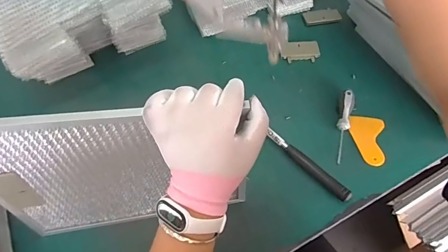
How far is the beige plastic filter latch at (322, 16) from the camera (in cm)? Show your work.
Edges: (303, 19), (340, 14)
True size parallel to the image plane ≈ 8.9 cm
Size in the image = √((340 - 303)² + (19 - 14)²) = 37 px
Focal length ≈ 330 px
Distance from the camera = focal length · true size / size in the image = 330 · 8.9 / 37 = 79.4 cm
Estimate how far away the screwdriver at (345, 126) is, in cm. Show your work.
Edges: (350, 89), (337, 163)
True size parallel to the image plane ≈ 14.5 cm
Size in the image = √((350 - 337)² + (163 - 89)²) = 75 px
Distance from the camera = focal length · true size / size in the image = 330 · 14.5 / 75 = 63.8 cm
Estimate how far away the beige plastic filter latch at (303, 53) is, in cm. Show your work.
Edges: (281, 54), (320, 52)
True size parallel to the image plane ≈ 8.7 cm
Size in the image = √((320 - 281)² + (54 - 52)²) = 39 px
Distance from the camera = focal length · true size / size in the image = 330 · 8.7 / 39 = 73.6 cm
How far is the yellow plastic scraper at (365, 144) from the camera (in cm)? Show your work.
Edges: (368, 117), (368, 165)
True size parallel to the image plane ≈ 9.0 cm
Size in the image = 165 - 117 = 48 px
Distance from the camera = focal length · true size / size in the image = 330 · 9.0 / 48 = 61.9 cm
